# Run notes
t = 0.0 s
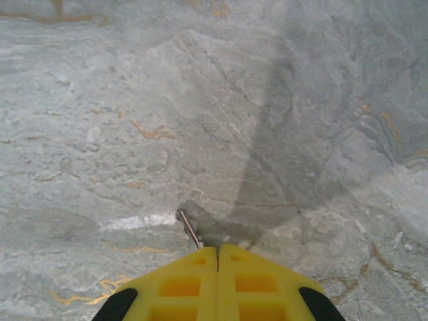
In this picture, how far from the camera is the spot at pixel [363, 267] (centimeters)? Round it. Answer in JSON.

{"estimate_cm": 9}

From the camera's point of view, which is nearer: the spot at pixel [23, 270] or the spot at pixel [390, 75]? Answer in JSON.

{"estimate": "spot at pixel [390, 75]"}

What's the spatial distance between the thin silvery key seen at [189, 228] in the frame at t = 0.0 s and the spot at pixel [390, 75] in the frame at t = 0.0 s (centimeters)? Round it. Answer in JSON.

{"estimate_cm": 8}

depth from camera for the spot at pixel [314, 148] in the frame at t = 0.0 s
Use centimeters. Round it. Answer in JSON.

{"estimate_cm": 9}

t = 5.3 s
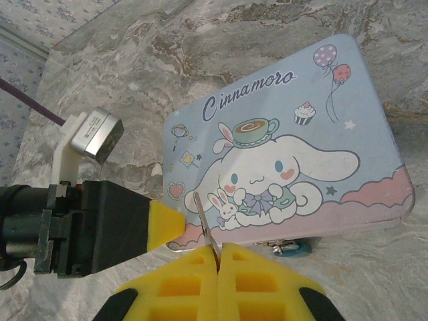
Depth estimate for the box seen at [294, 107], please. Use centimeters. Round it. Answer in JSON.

{"estimate_cm": 18}

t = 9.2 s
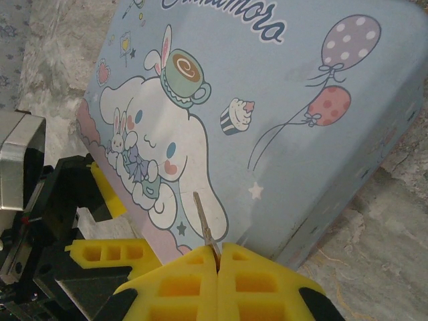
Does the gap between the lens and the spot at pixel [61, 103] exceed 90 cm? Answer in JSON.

{"estimate": false}

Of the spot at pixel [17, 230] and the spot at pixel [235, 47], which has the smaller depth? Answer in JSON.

{"estimate": "spot at pixel [235, 47]"}

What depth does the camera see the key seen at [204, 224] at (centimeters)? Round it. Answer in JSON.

{"estimate_cm": 10}

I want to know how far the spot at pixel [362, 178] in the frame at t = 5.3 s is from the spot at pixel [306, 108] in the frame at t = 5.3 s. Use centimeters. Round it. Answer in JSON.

{"estimate_cm": 6}

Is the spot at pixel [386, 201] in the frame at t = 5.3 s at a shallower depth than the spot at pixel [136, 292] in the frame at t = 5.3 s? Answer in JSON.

{"estimate": false}

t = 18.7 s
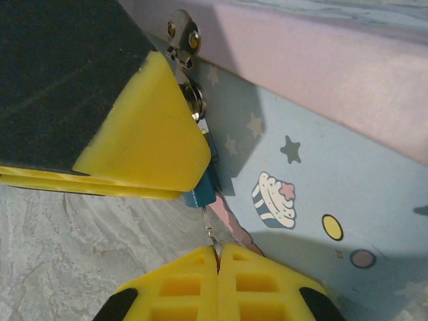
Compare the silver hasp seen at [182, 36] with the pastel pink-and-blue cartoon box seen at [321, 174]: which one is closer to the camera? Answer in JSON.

{"estimate": "pastel pink-and-blue cartoon box"}

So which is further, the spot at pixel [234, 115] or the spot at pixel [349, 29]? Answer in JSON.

{"estimate": "spot at pixel [234, 115]"}

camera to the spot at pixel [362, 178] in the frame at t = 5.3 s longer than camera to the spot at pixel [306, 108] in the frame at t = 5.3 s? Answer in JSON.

{"estimate": false}

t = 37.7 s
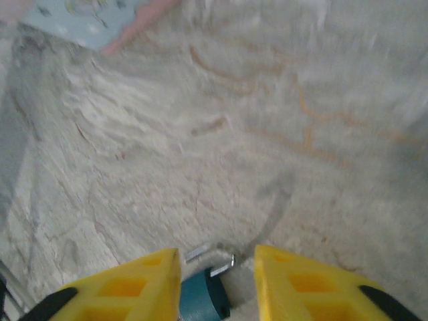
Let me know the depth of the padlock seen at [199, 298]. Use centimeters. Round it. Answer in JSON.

{"estimate_cm": 12}

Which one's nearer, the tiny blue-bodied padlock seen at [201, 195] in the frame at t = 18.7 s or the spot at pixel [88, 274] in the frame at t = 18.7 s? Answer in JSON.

{"estimate": "tiny blue-bodied padlock seen at [201, 195] in the frame at t = 18.7 s"}

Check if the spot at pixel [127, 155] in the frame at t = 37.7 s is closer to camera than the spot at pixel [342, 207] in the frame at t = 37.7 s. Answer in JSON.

{"estimate": false}

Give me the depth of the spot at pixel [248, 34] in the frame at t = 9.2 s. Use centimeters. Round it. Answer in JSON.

{"estimate_cm": 10}

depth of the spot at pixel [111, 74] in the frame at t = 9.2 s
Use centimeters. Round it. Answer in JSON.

{"estimate_cm": 17}

